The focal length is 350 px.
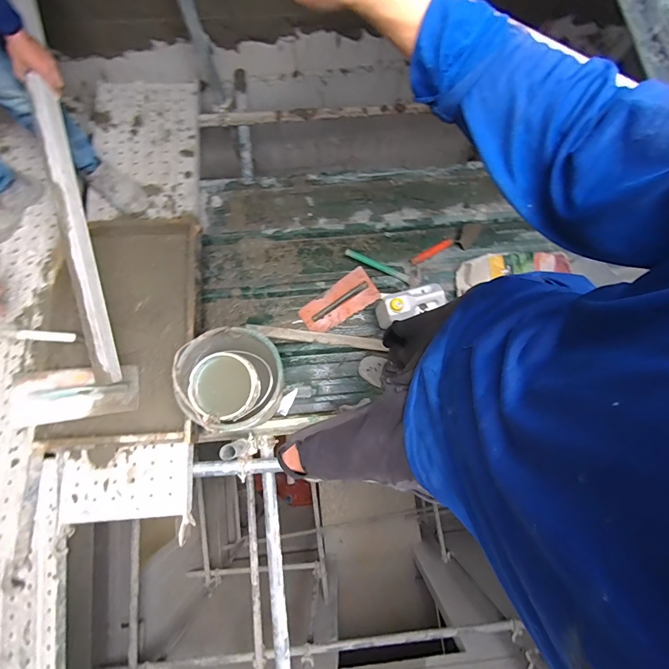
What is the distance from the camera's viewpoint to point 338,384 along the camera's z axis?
139.5 centimetres

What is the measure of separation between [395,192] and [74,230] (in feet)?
4.05

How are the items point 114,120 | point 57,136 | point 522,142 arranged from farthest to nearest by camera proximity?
point 114,120 → point 57,136 → point 522,142

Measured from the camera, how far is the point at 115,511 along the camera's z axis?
44.67 inches

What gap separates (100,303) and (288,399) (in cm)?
71.3

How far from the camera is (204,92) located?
68.36 inches

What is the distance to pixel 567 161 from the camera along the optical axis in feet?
0.88

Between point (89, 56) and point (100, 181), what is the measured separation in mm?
736

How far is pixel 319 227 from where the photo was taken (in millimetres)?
1497

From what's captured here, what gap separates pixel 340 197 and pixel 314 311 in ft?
1.78

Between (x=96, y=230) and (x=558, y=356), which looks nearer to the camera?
(x=558, y=356)

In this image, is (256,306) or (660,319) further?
(256,306)

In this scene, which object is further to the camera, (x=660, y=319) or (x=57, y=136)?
(x=57, y=136)

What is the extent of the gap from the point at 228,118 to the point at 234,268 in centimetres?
72.2

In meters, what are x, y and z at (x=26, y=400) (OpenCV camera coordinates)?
(-0.961, 0.205, 1.090)

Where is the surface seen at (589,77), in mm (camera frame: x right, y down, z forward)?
(189, -191, 260)

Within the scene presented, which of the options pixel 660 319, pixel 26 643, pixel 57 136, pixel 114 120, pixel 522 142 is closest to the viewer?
pixel 660 319

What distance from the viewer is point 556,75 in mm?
266

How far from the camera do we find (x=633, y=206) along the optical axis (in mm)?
237

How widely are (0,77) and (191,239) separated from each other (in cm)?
61.3

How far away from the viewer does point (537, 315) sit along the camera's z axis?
0.38m

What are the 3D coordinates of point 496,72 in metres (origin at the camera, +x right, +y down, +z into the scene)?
(0.128, -0.206, 0.275)

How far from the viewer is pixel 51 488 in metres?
1.16
